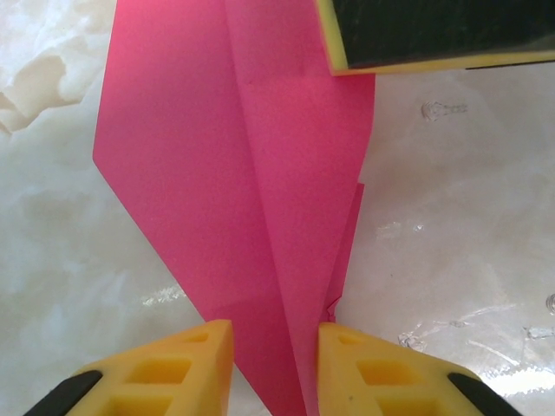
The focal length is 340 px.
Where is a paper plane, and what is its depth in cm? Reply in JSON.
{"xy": [252, 199], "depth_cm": 11.5}
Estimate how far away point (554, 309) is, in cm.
10.4
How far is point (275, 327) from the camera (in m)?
0.113
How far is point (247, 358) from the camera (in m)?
0.116
